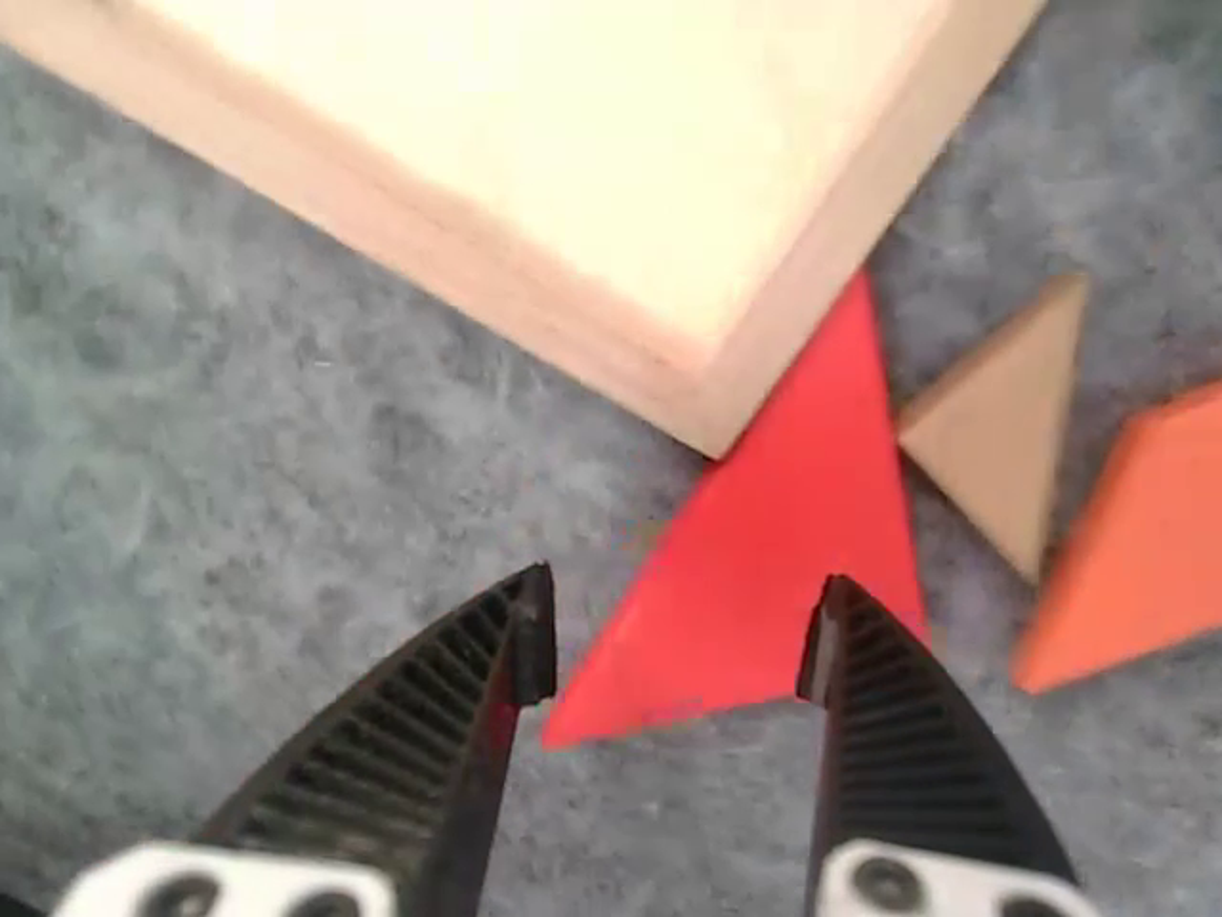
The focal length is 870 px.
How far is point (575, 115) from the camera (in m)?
0.124
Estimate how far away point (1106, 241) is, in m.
0.132
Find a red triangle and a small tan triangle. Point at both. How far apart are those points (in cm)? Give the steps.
Red triangle: at (762, 553), depth: about 14.5 cm
Small tan triangle: at (993, 423), depth: about 13.7 cm
Difference in the image plane: about 4.1 cm
Depth difference = 14.5 - 13.7 = 0.8 cm
Total distance = sqrt(difference in the image plane^2 + depth difference^2) = sqrt(4.1^2 + 0.8^2) = 4.2 cm
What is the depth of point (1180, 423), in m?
0.135
